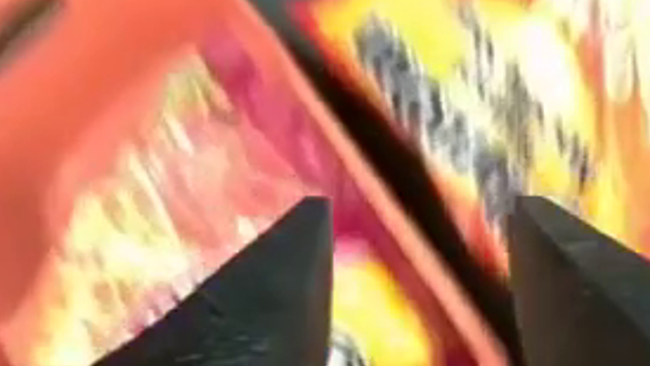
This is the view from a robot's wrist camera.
The scene depth at the surface at 414,166 is 0.233 m.
The picture puts the surface at 568,149 at a depth of 0.195 m.
Going straight from the surface at 398,305 to the surface at 183,218 covers 0.061 m.
From the viewpoint of this photo, the surface at 1,296 is 0.269 m away.
Relative to the camera, the surface at 365,270 sits at a depth of 0.200 m.
The distance from the surface at 568,149 to the surface at 365,270 is 0.060 m.
The camera's distance to the surface at 183,218 comes out to 0.210 m.
